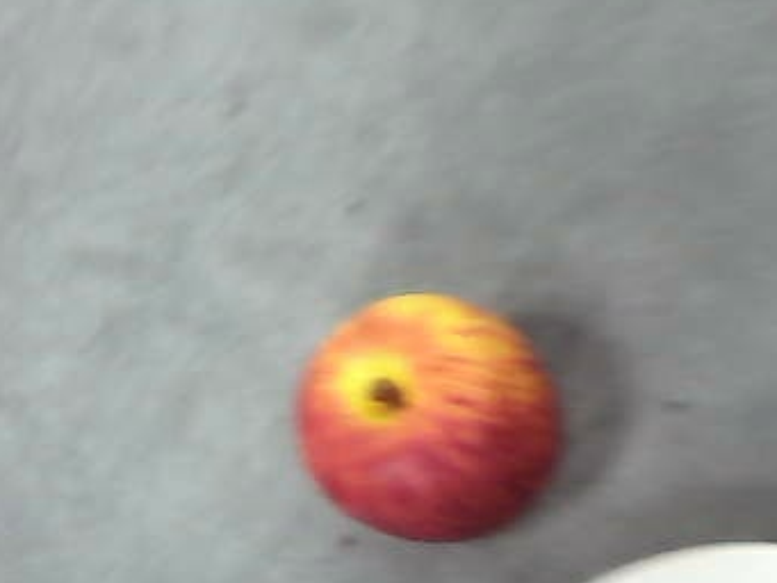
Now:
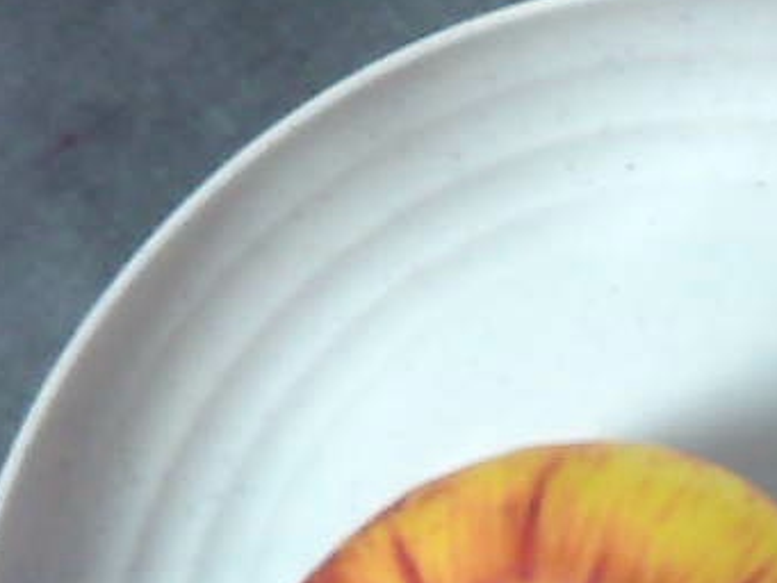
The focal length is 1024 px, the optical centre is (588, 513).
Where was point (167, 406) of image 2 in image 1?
out of view
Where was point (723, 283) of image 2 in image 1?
out of view
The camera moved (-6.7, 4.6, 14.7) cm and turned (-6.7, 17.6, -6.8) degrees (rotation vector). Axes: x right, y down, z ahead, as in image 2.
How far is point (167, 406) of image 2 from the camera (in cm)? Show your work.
Same point in image 1: out of view, so can't triangulate
Depth by eye: about 15.2 cm
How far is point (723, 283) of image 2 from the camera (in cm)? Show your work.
Same point in image 1: out of view, so can't triangulate
Depth by eye: about 15.3 cm
